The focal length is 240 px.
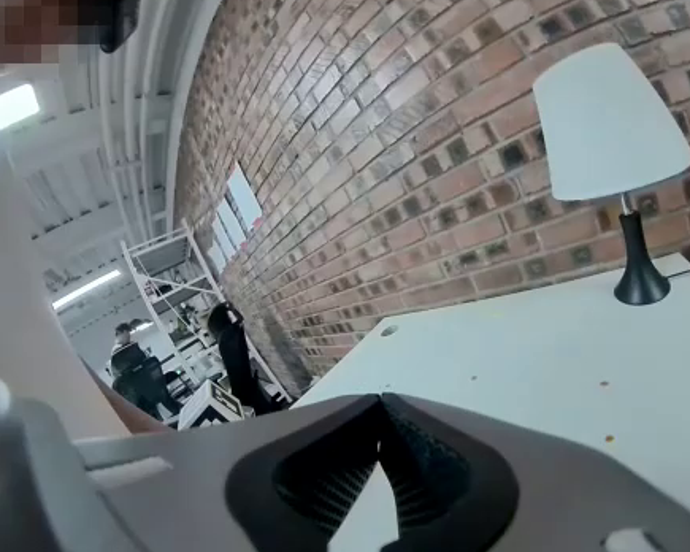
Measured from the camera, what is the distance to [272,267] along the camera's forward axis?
1246 millimetres

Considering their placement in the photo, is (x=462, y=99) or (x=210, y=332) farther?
(x=210, y=332)

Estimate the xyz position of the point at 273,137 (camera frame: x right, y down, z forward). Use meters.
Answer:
(-0.276, -0.514, 0.823)

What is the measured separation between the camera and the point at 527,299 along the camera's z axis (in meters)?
0.419

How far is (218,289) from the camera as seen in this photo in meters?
2.152

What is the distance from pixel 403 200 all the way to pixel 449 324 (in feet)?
1.085

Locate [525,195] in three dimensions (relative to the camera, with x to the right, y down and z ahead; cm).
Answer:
(35.5, -16.4, 38.2)

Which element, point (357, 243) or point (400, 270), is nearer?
point (400, 270)

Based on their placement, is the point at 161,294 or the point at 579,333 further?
the point at 161,294

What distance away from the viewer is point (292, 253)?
1048 millimetres

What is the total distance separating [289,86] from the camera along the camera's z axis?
0.673 metres

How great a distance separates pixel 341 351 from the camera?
3.730ft

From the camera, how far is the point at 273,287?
134.0 centimetres

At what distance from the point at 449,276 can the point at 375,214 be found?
27.0 cm

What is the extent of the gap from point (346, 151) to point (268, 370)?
7.166 ft

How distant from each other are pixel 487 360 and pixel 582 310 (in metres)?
0.192

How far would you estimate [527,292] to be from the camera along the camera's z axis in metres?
0.439

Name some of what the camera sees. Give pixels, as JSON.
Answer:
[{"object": "white lamp", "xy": [611, 127]}]
